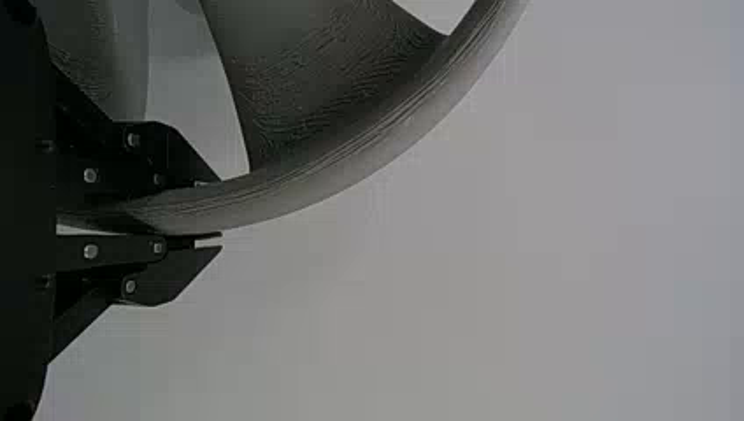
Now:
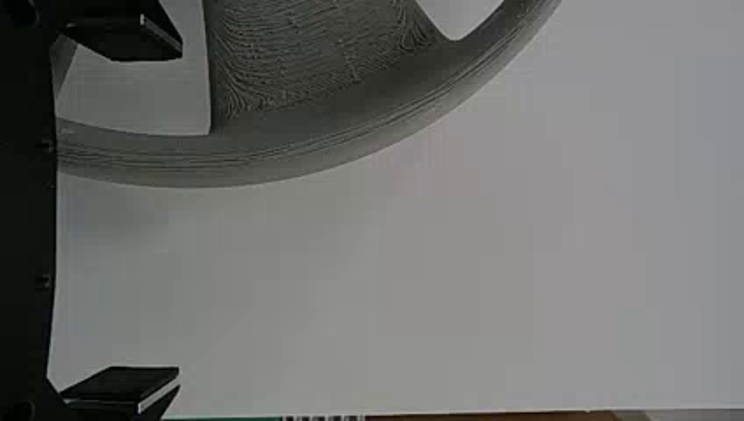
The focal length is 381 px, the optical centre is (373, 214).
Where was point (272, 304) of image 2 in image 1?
[224, 338]
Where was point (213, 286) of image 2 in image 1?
[174, 318]
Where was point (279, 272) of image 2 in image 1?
[233, 309]
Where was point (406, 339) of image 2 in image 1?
[341, 379]
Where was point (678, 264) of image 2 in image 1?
[589, 323]
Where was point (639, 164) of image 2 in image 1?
[551, 232]
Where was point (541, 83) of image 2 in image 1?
[465, 160]
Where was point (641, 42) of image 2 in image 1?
[548, 132]
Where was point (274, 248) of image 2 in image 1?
[231, 287]
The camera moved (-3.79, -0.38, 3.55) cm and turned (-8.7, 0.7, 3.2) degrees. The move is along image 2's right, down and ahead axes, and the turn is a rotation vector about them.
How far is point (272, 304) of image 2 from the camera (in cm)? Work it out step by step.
Same point in image 1: (224, 338)
Lens distortion: small
Corrected for the turn = (224, 338) rotated by (8.7, -0.7, -3.2) degrees = (230, 285)
Shift in x = 230 − 272 = -42 px
Pixels from centre = 230 − 373 = -143 px
Depth = (focal length × move right − pixels from centre × move ahead) ÷ shift = (381 × (-3.79) − (-143) × 3.55) ÷ (-42) = (-1443.99 − (-507.65)) ÷ (-42) = -936.34 ÷ (-42) = 22.3 cm
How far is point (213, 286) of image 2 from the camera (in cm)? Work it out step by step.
Same point in image 1: (174, 318)
Lens distortion: small
Corrected for the turn = (174, 318) rotated by (8.7, -0.7, -3.2) degrees = (179, 269)
Shift in x = 179 − 213 = -34 px
Pixels from centre = 179 − 373 = -194 px
Depth = (focal length × move right − pixels from centre × move ahead) ÷ shift = (381 × (-3.79) − (-194) × 3.55) ÷ (-34) = (-1443.99 − (-688.7)) ÷ (-34) = -755.29 ÷ (-34) = 22.2 cm
